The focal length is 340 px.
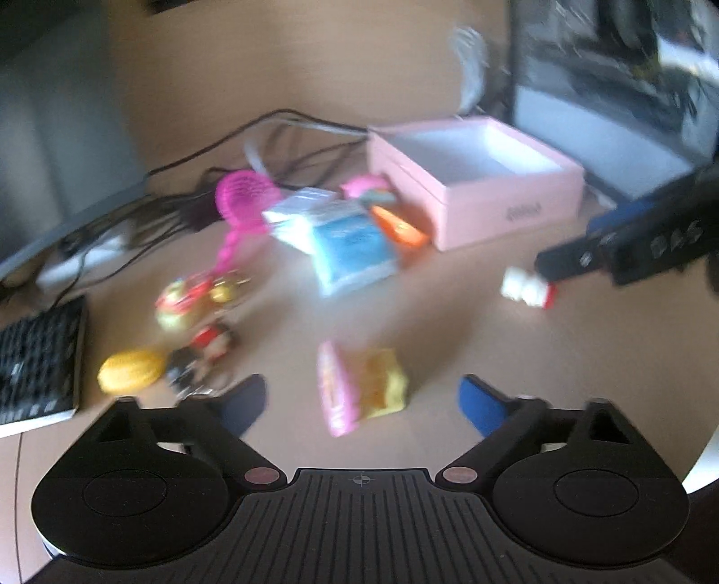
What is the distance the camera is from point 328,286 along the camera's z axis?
0.841ft

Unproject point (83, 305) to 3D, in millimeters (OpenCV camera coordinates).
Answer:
(-293, 9, 264)

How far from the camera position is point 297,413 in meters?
0.213

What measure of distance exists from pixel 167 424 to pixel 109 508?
0.040 m

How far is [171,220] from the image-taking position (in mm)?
418

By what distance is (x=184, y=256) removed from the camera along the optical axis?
35.7cm

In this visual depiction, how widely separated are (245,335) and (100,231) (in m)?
0.330

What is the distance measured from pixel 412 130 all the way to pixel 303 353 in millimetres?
338

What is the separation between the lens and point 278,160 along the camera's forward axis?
46.7 centimetres

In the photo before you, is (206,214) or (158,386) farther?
(206,214)

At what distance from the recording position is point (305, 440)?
0.198 metres

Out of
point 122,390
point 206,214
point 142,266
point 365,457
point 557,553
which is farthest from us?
point 206,214

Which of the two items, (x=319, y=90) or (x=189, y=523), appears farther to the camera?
(x=319, y=90)

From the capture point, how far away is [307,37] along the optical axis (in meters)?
0.358

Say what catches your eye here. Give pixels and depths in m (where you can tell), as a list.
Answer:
- pink-and-yellow toy (360,389)
- yellow corn toy (130,371): 0.220 m

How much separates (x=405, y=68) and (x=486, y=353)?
44.5 cm

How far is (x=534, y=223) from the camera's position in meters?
0.329

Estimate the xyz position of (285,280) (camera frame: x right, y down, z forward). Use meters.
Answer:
(-0.071, -0.015, 0.307)
